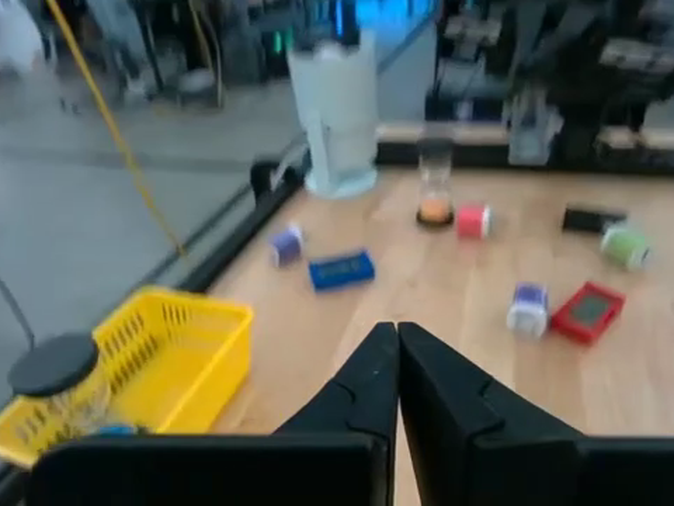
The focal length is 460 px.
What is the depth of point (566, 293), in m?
0.413
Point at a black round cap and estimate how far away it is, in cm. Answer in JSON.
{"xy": [55, 366], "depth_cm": 25.5}
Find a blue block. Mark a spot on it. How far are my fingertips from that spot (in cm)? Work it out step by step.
Where the fingertips would meet: at (392, 337), depth ≈ 11.0 cm
Blue block: at (339, 271), depth ≈ 45.0 cm
Ahead = object depth - fingertip depth = 45.0 - 11.0 = 34.0 cm
Right of the fingertips ≈ -2.1 cm
Down from the fingertips ≈ -0.5 cm
Distance = √(ahead² + right² + down²) = √(34.0² + (-2.1)² + (-0.5)²) = 34.1 cm
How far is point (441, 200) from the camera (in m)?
0.522
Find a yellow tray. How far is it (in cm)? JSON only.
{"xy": [173, 338], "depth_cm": 39.1}
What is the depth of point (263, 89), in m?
4.255
